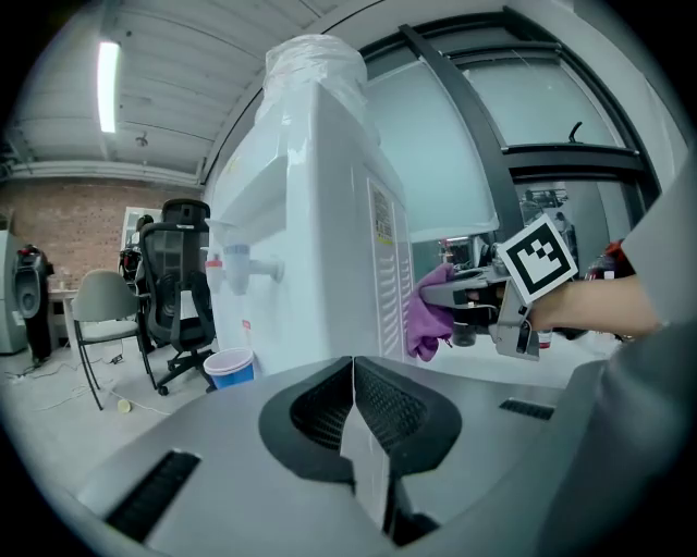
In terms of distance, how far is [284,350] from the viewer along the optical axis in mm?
167

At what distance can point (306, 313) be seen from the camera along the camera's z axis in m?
0.101

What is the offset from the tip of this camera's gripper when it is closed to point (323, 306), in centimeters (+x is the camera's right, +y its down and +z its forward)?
(-2.4, -3.6, -1.0)

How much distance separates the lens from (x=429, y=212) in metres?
0.654

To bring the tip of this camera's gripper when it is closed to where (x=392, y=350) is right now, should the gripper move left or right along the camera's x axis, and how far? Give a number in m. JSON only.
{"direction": "right", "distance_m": 0.046}

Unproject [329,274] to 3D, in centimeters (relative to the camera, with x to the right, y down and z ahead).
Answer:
(-1.3, -0.2, 10.5)

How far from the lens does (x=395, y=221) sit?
23.5 centimetres

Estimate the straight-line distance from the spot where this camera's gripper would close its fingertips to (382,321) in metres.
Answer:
0.070

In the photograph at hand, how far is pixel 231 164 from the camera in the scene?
18.0cm

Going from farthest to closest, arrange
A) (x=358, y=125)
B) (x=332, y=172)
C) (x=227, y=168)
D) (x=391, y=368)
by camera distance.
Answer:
(x=227, y=168) > (x=358, y=125) > (x=332, y=172) > (x=391, y=368)

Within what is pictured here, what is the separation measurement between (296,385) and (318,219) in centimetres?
9.6

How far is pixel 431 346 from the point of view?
216 mm

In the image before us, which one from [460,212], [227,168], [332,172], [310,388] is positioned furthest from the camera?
[460,212]

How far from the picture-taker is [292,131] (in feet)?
0.340

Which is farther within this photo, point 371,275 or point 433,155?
point 433,155

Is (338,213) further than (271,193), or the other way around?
(271,193)

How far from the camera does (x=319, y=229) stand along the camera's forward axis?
10.0 cm

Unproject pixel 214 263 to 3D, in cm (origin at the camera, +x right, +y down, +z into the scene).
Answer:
(-18.5, -1.9, 18.6)

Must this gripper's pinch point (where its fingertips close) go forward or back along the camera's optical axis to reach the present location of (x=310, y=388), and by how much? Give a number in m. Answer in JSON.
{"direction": "back", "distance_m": 0.041}

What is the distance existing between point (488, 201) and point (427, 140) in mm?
414

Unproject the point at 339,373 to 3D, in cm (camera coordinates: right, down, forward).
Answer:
(-0.6, 5.8, 9.1)

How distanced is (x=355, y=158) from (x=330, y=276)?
128 millimetres

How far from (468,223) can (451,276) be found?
0.512 meters

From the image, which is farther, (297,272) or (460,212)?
(460,212)

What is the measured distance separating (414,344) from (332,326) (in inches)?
6.87

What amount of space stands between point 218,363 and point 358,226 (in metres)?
0.248

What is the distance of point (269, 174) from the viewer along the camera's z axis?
0.411 feet
